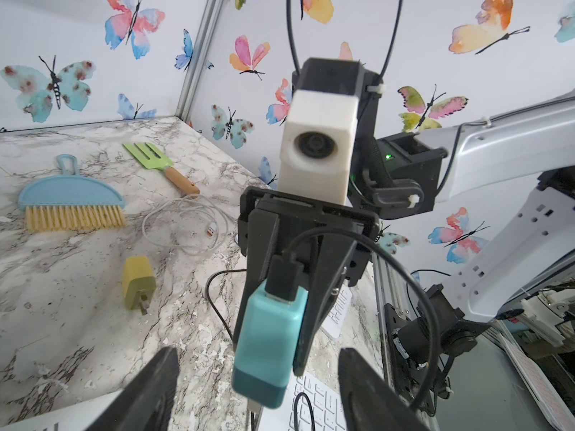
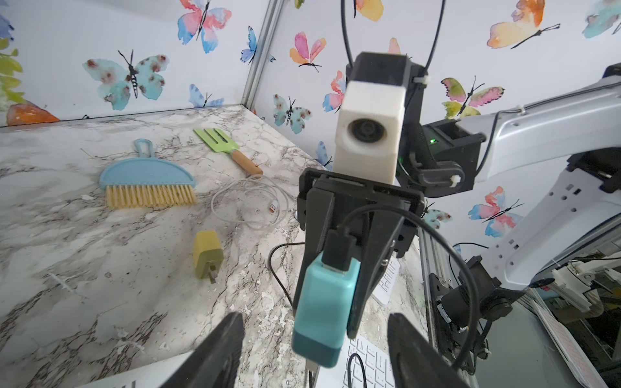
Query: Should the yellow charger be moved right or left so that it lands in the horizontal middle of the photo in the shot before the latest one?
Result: right
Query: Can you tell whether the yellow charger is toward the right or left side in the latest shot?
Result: left
